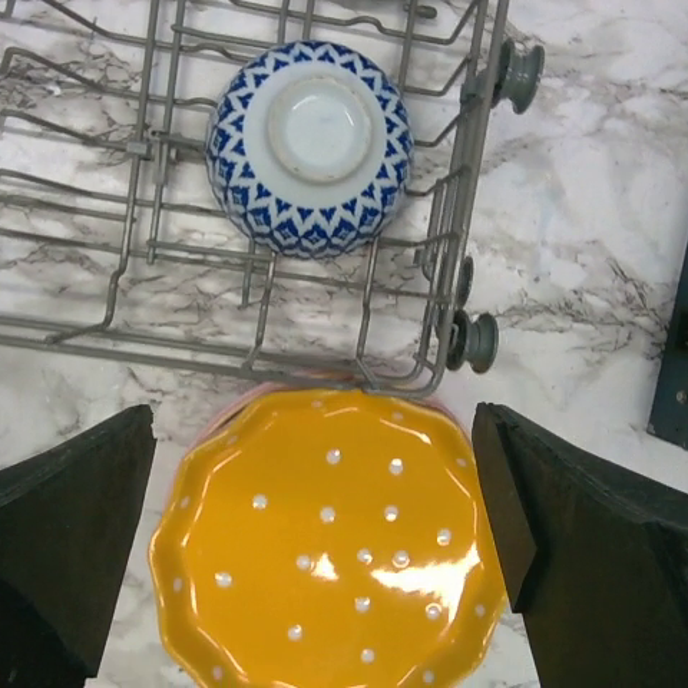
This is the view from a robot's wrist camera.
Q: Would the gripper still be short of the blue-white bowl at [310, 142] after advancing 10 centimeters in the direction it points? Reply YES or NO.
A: YES.
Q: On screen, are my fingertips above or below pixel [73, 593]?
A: Above.
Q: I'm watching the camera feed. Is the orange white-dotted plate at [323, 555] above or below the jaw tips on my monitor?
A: Below.
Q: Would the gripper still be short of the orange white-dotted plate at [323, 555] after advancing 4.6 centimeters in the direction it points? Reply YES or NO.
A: NO.
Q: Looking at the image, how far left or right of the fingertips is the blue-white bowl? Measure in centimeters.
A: 0.6 centimeters left.
